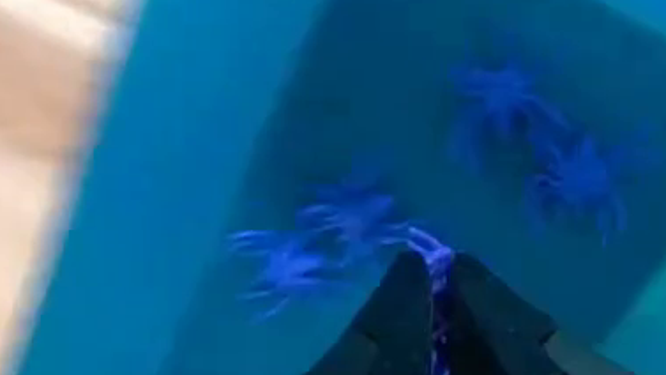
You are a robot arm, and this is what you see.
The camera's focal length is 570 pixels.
> Report the depth value at pixel (76, 294). (Unit: centimetres)
17.0
> Checking: how far is pixel (665, 276) from my camera right now? (Unit: centimetres)
13.7
> What distance is pixel (389, 2) from the camera at? (Unit: centimetres)
12.9
> Please verify whether the lens is less than 8 centimeters from pixel (414, 207).
no
